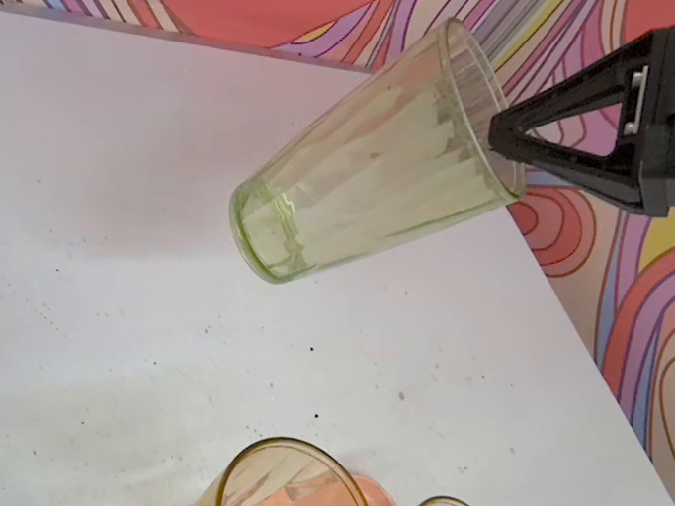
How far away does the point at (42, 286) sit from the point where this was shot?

43.4 centimetres

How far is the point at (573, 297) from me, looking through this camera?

88.1 centimetres

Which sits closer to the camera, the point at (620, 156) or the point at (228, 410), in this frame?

The point at (620, 156)

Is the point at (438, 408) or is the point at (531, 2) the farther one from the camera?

The point at (531, 2)

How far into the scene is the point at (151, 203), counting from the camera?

53.5 centimetres

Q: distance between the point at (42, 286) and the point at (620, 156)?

34.7 centimetres

